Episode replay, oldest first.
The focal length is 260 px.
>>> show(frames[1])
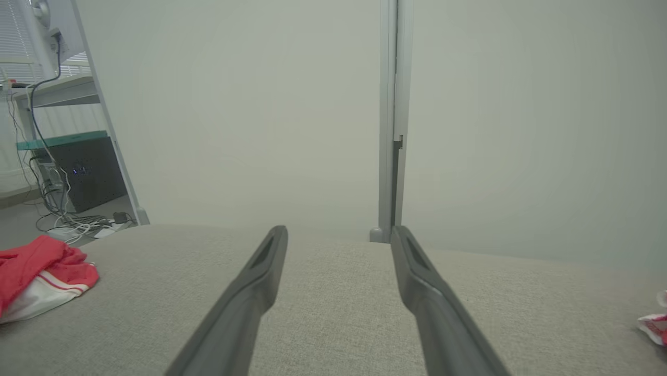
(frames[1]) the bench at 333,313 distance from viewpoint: 0.269 meters
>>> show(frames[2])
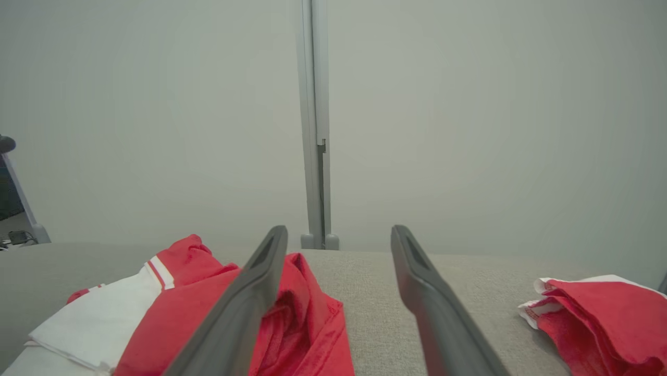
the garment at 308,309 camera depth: 0.219 meters
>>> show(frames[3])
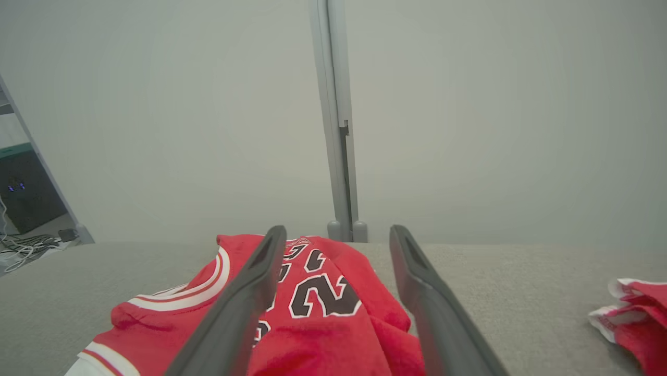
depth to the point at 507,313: 0.236 meters
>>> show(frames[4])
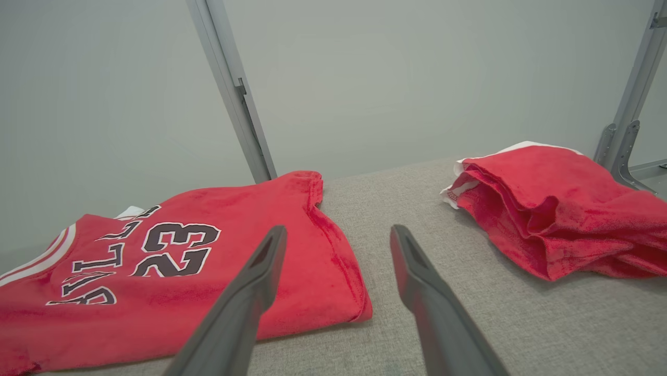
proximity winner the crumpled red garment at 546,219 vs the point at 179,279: the crumpled red garment at 546,219
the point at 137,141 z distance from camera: 0.614 meters
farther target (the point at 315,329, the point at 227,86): the point at 227,86
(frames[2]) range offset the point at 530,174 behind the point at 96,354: 0.397 meters
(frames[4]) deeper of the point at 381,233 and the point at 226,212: the point at 226,212
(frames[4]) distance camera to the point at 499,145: 0.693 meters
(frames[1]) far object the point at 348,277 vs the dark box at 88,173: the dark box at 88,173
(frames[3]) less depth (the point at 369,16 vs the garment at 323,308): the garment at 323,308
